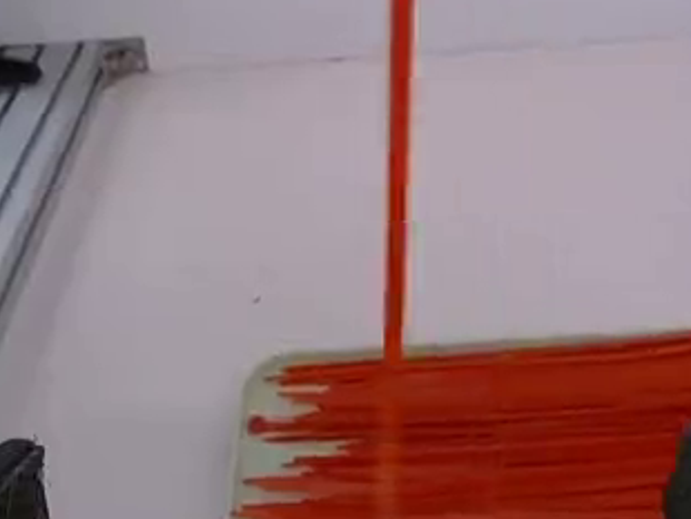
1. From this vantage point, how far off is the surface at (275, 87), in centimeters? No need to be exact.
About 82 centimeters
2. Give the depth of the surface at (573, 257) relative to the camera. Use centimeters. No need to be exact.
About 61 centimeters
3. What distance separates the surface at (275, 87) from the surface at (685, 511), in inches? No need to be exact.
About 30 inches
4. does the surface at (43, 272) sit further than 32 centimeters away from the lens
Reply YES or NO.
YES
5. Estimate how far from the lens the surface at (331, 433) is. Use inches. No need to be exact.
About 20 inches
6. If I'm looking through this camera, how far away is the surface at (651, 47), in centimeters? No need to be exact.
About 84 centimeters
